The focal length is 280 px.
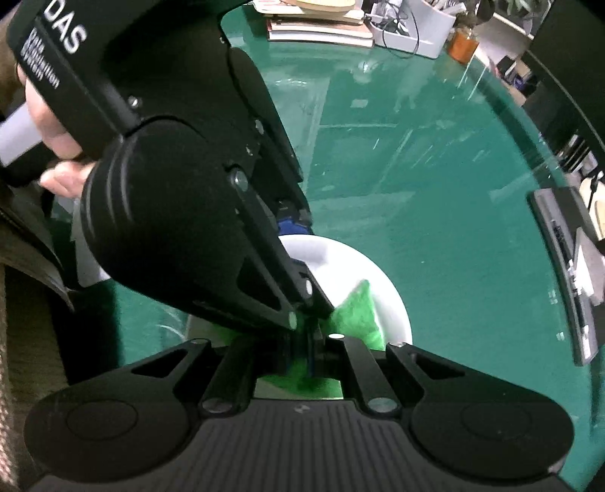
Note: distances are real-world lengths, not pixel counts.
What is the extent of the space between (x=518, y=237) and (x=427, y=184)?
13.9cm

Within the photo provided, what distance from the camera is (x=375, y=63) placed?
0.339 metres

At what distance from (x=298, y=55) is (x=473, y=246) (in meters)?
0.338

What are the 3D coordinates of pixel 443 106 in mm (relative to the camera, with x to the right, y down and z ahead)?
(208, -213, 323)

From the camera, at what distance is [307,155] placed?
264 mm

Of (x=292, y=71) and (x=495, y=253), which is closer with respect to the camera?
(x=495, y=253)

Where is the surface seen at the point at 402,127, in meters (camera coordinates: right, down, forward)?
(0.123, -0.152, 0.293)

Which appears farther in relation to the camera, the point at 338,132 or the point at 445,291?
the point at 338,132

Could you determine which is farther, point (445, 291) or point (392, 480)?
point (445, 291)

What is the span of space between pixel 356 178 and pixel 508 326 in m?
0.222

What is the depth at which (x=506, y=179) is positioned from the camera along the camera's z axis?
0.291m

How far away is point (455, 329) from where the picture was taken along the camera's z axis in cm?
21.9

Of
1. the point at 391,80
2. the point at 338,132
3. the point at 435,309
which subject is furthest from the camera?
the point at 391,80

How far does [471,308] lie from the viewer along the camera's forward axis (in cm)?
22.7

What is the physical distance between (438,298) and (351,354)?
0.180m

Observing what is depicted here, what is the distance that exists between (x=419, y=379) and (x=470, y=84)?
532mm

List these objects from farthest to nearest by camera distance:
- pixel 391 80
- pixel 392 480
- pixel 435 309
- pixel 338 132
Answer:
pixel 391 80
pixel 338 132
pixel 435 309
pixel 392 480

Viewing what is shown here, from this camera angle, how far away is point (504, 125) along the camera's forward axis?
336mm

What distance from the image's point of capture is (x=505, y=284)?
0.239 meters

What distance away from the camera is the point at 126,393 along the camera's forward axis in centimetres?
5.2

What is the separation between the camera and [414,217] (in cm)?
25.2

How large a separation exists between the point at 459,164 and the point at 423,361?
297mm

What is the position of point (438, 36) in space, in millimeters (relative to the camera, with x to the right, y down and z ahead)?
(219, -342, 297)
